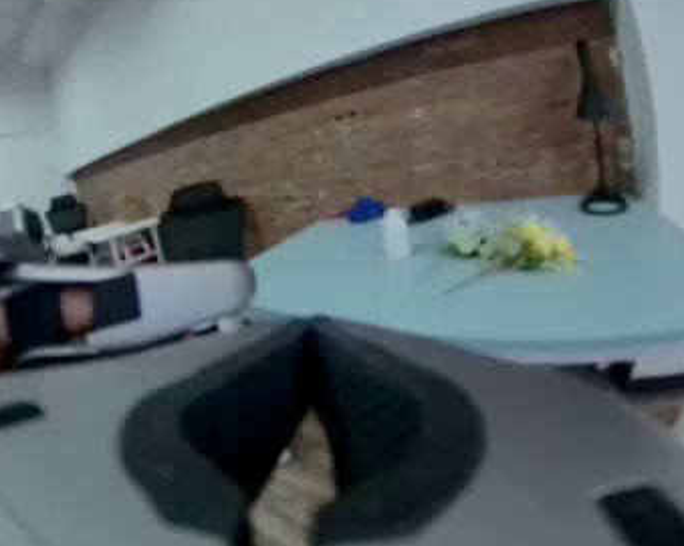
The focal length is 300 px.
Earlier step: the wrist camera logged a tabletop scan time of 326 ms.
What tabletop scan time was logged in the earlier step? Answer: The logged tabletop scan time was 326 ms.
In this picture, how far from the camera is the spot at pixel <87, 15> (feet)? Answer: 5.6
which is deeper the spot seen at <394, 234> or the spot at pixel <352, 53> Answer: spot at pixel <352, 53>
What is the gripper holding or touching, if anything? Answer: Nothing
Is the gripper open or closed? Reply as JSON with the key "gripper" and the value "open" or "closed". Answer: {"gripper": "closed"}
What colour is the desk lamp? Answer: Black
